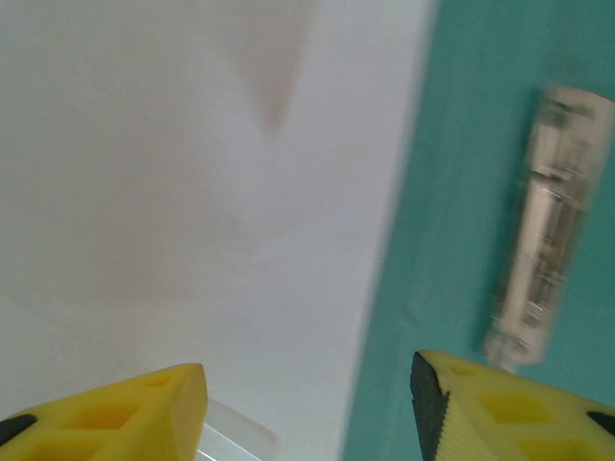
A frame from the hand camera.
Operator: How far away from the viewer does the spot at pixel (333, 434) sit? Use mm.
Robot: From where the picture was taken, the spot at pixel (333, 434) is about 139 millimeters away.
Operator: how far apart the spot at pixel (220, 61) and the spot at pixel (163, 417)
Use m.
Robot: Going straight from the spot at pixel (220, 61) to the spot at pixel (163, 417) covers 0.091 meters.
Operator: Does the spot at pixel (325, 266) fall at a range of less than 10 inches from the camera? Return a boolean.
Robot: True
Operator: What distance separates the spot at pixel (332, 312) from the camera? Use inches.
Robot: The spot at pixel (332, 312) sits 5.1 inches from the camera.
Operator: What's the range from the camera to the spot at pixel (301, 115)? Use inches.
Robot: Looking through the camera, the spot at pixel (301, 115) is about 4.5 inches away.
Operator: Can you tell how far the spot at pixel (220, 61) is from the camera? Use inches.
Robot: In this image, the depth of the spot at pixel (220, 61) is roughly 4.2 inches.
